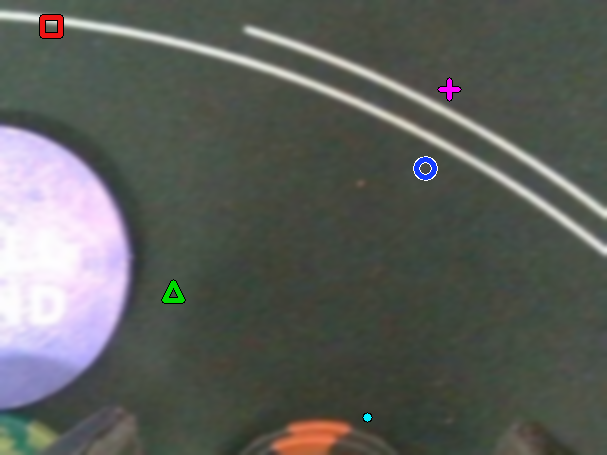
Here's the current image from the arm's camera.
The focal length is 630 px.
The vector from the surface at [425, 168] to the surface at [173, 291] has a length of 4.8cm.
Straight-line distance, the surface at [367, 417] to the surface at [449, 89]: 5.8cm.
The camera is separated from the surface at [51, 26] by 10.9cm.
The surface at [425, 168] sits 10.8cm from the camera.
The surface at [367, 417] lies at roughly 10.8cm from the camera.
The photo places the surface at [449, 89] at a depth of 10.7cm.
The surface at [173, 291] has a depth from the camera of 10.8cm.
